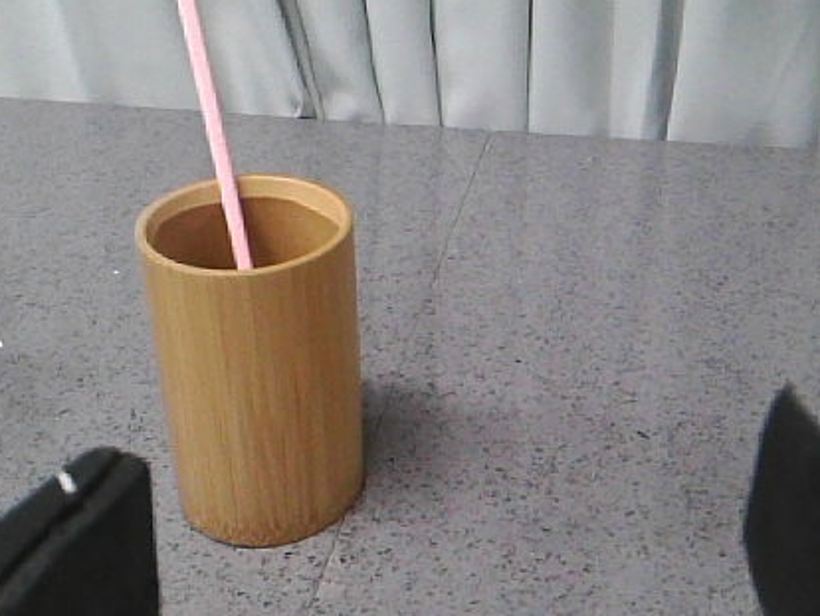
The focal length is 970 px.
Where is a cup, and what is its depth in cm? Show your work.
Position in the image: (258, 345)
Edge pixels: (161, 376), (356, 343)
Apparent span = √((356 - 161)² + (376 - 343)²) = 198 px
Actual span ≈ 7.5 cm
Distance from the camera = focal length × actual span / apparent span = 970 × 7.5 / 198 = 36.7 cm
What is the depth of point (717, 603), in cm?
37.2
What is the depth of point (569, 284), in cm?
57.8
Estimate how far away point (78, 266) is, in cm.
60.3
